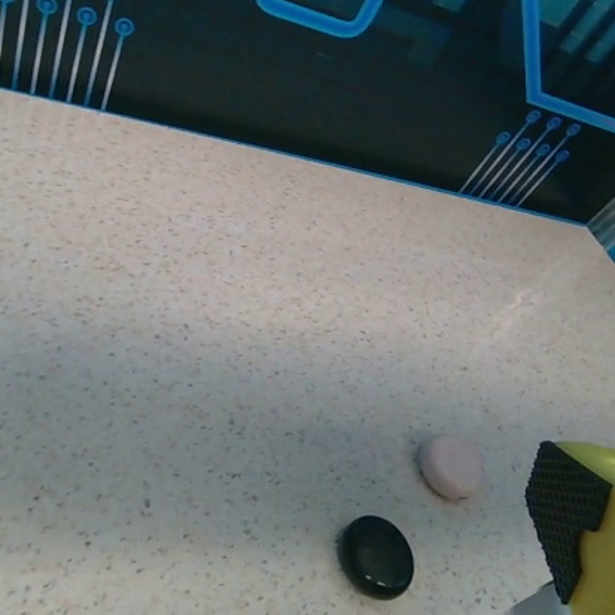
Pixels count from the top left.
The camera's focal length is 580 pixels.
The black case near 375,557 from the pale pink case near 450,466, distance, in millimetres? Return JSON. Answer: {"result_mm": 107}
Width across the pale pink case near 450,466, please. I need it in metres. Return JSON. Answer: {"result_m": 0.051}
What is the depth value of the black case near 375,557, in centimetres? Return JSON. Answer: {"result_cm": 35.9}
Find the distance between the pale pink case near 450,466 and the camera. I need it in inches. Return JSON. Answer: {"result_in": 17.0}
